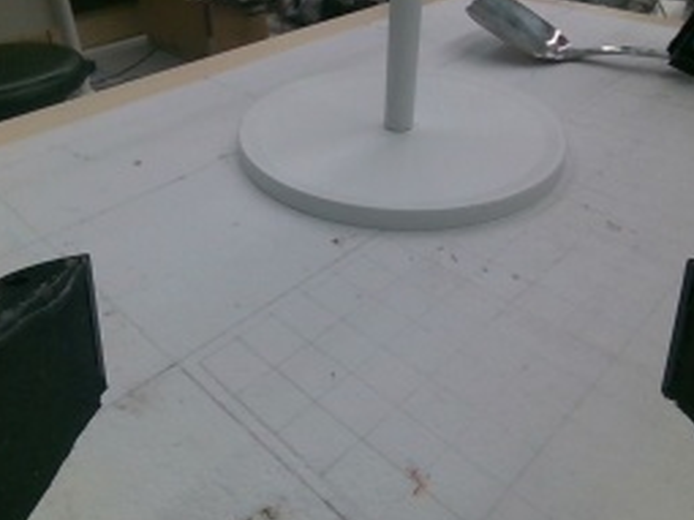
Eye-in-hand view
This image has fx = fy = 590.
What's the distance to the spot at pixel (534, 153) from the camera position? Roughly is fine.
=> 36 centimeters
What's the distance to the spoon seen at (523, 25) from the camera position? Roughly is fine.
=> 51 centimeters
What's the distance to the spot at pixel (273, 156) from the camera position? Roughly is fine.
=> 35 centimeters
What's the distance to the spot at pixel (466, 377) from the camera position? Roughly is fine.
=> 23 centimeters
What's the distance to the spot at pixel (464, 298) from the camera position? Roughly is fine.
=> 27 centimeters
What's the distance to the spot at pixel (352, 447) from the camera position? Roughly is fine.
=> 21 centimeters
